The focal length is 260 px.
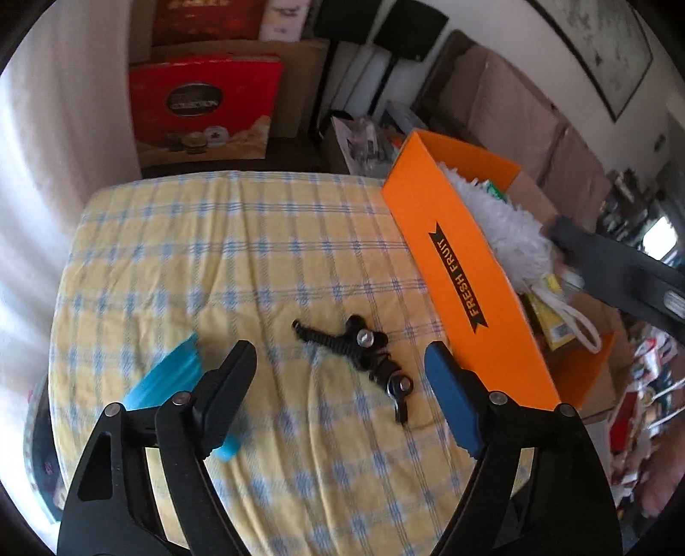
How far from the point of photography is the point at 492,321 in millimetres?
170

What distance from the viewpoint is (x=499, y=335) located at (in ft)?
0.537

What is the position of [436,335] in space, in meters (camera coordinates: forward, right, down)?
(0.222, 0.086, 0.053)

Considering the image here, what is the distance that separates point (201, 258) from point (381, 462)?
20.7 centimetres

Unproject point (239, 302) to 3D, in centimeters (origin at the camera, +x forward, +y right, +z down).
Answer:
(18.5, -7.4, 1.9)

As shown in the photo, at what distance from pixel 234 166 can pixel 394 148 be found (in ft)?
1.340

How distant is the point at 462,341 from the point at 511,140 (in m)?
0.930

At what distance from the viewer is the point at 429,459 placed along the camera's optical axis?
160mm

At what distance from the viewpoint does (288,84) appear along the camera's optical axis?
46.7cm

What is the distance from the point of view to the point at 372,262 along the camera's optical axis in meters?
0.243

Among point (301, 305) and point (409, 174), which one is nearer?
point (301, 305)

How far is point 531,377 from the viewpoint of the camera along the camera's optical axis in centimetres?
13.5

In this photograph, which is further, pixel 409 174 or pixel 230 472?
pixel 409 174

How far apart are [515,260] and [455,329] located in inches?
3.27

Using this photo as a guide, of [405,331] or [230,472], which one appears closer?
[230,472]

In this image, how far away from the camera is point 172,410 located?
60mm

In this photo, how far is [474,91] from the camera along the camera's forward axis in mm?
667

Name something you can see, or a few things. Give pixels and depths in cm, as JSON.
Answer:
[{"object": "orange box", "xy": [462, 266], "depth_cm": 19.4}, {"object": "yellow checked tablecloth", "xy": [213, 256], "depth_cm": 19.7}]
